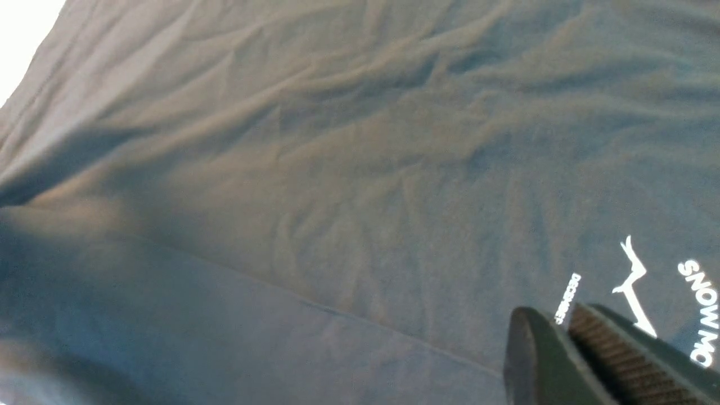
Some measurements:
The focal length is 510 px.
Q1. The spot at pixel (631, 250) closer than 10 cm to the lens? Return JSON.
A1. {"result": false}

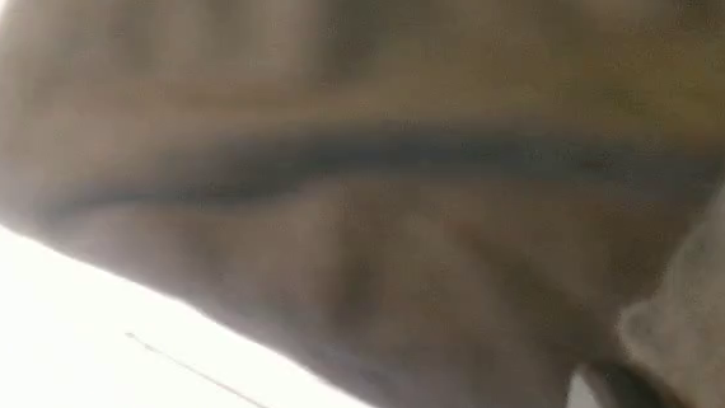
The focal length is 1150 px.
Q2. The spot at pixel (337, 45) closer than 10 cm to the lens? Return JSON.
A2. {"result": false}

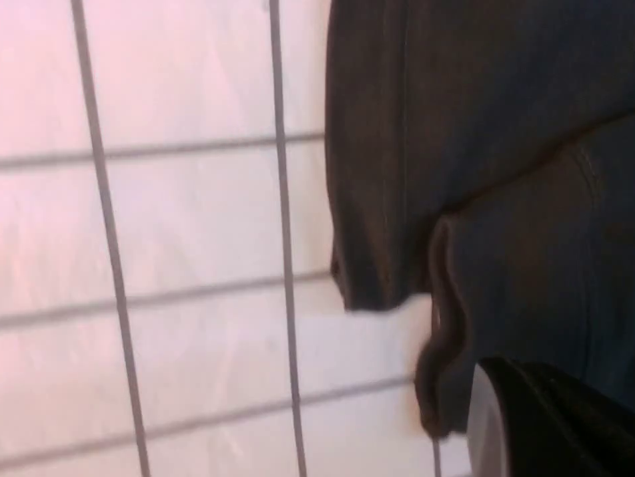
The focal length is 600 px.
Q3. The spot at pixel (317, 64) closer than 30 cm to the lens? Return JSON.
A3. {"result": true}

